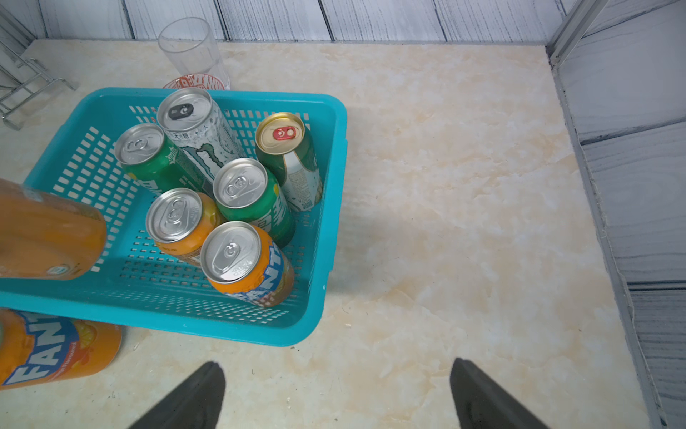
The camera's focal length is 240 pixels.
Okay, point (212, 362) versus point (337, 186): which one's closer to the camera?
point (212, 362)
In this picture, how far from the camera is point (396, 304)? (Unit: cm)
about 29.2 cm
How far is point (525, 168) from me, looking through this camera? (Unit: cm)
about 34.5 cm
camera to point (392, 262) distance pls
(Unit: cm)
about 30.9 cm
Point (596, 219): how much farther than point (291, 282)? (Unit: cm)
about 4.3 cm
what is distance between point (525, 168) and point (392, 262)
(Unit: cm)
about 23.7 cm
